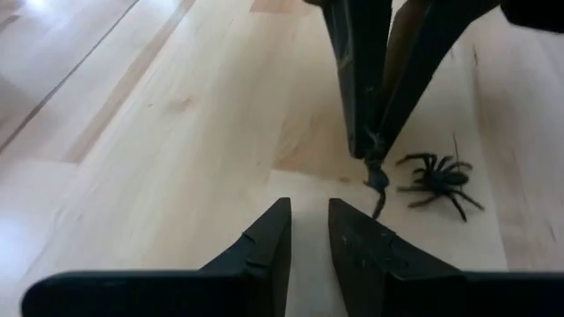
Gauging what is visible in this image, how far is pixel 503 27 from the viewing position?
175 millimetres

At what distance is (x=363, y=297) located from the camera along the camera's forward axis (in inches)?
2.74

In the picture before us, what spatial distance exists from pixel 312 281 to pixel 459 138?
93mm

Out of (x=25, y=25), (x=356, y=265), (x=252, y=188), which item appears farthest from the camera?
(x=25, y=25)

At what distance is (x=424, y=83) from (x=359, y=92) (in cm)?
2.3

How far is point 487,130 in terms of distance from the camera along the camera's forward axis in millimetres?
131

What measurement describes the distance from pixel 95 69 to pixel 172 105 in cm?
6.2

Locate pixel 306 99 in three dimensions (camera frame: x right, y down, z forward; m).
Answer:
(0.013, -0.030, 0.148)

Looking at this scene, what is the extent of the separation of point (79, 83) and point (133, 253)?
114mm

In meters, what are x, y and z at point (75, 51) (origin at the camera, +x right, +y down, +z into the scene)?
(-0.130, -0.067, 0.181)

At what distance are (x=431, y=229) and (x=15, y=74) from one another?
9.29 inches

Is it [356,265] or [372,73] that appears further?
[372,73]

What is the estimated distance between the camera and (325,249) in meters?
0.104

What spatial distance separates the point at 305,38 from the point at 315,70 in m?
0.031

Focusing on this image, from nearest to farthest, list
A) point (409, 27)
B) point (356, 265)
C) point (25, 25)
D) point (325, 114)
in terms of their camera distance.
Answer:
1. point (356, 265)
2. point (409, 27)
3. point (325, 114)
4. point (25, 25)

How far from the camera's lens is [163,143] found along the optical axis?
5.34 inches

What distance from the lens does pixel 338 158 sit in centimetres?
12.6

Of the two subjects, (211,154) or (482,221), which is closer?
(482,221)

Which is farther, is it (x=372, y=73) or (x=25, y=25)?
(x=25, y=25)

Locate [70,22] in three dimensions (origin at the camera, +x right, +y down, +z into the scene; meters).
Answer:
(-0.148, -0.095, 0.201)

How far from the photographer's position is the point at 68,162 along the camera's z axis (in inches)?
5.20

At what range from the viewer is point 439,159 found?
0.124 m

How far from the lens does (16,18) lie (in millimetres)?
206
